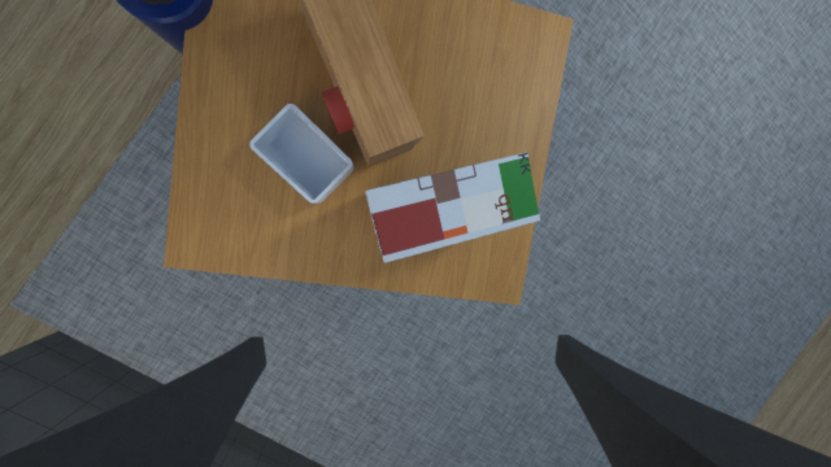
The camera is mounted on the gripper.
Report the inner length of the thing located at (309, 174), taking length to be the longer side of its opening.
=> 7.9 centimetres.
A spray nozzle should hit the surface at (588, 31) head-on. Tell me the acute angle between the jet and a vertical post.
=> 0 deg.
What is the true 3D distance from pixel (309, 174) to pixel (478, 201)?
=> 19.8 centimetres.
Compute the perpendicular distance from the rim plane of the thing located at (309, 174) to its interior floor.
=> 3.6 centimetres.
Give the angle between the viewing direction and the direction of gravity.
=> 11 deg.
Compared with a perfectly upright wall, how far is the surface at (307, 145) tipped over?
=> 90 deg.
